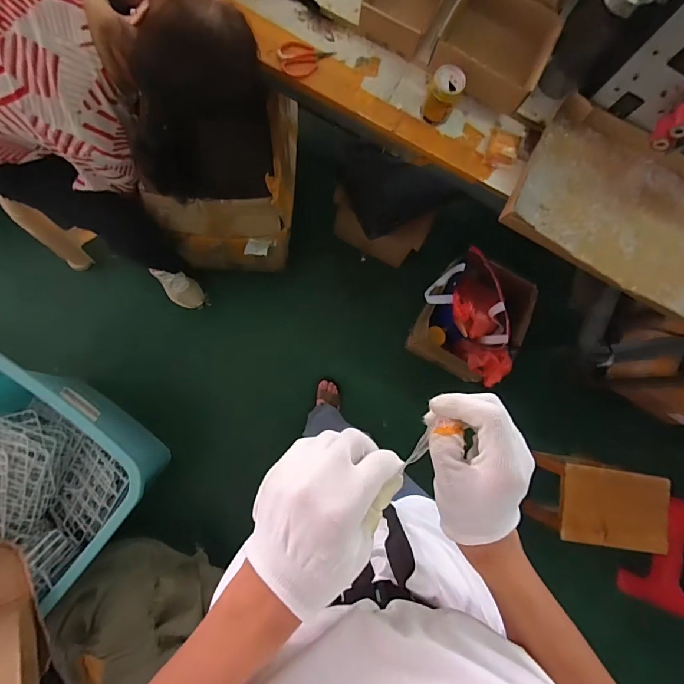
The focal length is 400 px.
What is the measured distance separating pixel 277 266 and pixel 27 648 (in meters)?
1.047

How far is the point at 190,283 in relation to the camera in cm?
130.8

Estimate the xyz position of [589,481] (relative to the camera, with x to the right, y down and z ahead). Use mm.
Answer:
(654, 368, 1042)

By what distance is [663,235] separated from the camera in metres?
0.788

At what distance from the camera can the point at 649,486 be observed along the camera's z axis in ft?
3.384

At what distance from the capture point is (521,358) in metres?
1.396

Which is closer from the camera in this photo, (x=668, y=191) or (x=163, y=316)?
(x=668, y=191)

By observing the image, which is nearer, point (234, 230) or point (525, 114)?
point (525, 114)

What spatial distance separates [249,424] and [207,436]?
5.99 inches

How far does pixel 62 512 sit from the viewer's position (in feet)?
3.496

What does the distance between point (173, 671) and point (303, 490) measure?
174mm

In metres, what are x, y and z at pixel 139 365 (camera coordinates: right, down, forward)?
(-0.708, 0.081, 1.382)

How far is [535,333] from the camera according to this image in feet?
4.544

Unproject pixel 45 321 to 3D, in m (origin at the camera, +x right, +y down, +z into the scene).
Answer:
(-1.007, -0.071, 1.341)

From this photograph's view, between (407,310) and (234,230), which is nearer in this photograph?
(234,230)

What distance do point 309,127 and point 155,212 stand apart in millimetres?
576

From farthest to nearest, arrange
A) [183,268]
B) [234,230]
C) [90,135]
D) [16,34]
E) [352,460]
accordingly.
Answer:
[183,268] > [234,230] > [90,135] > [16,34] > [352,460]

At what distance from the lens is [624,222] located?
784 mm

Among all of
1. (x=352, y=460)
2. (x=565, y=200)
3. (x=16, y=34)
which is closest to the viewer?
(x=352, y=460)

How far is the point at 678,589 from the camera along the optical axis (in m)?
1.180

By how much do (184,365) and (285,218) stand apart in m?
0.659

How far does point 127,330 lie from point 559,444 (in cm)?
156.8

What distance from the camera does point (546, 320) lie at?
137.1 cm
